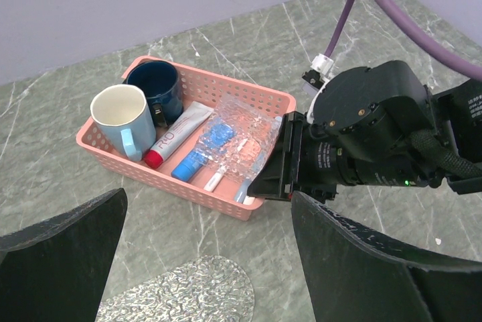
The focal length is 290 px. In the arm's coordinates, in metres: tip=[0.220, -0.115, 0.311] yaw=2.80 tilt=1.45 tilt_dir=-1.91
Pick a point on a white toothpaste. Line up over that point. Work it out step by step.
White toothpaste: pixel (181, 131)
Where the gripper would land: (213, 289)
Error right in the image ≈ -0.062 m
Error up in the image ≈ 0.252 m
Image right, in the arm's axes = (cos(yaw), sin(yaw)) = (cos(2.80), sin(2.80)) = (-0.942, 0.335)
Image up, in the arm's axes = (-sin(yaw), cos(yaw)) = (-0.335, -0.942)
Move = error right × image right + error up × image up = -0.062 × (-0.942, 0.335) + 0.252 × (-0.335, -0.942) = (-0.026, -0.258) m
Target = tip + move = (0.220, -0.115) + (-0.026, -0.258) = (0.194, -0.373) m
Length of the move = √((-0.026)² + (-0.258)²) = 0.259 m
Lined up to begin with (within 0.02 m)? 0.259 ≥ 0.02, so no
